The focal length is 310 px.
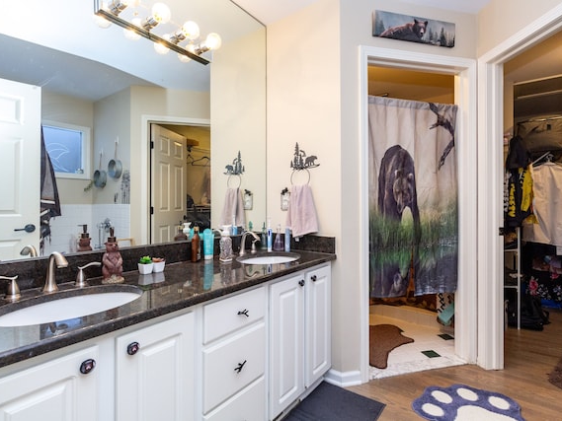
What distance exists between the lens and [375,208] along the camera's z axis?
214 centimetres

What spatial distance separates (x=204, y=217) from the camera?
6.74 feet

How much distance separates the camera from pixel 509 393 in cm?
186

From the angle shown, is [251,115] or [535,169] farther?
[535,169]

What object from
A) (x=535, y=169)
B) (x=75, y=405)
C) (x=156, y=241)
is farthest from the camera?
(x=535, y=169)

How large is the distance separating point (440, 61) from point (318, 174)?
1.16 m

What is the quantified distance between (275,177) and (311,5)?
1.22 m

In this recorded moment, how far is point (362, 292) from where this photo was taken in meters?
2.03

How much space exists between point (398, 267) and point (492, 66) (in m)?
1.54

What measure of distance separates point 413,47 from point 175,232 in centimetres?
199

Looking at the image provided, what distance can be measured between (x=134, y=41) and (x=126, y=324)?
1.51m

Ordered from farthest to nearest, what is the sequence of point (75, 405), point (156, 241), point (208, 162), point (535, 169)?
point (535, 169) > point (208, 162) > point (156, 241) > point (75, 405)

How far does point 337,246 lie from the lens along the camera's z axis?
2009 millimetres

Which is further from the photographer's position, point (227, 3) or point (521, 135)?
point (521, 135)

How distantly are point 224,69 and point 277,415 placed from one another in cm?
220

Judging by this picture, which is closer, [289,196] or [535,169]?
[289,196]

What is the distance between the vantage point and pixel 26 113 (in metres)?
1.29

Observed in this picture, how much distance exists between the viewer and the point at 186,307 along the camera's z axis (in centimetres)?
112

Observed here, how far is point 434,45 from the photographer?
2.12 m

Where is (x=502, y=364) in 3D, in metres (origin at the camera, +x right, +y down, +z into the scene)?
(1.56, 1.09, 2.14)

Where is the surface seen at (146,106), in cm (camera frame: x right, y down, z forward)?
(-75, -58, 173)

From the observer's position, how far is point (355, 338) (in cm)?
202

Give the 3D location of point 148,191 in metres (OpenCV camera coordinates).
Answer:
(-0.73, -0.10, 1.71)
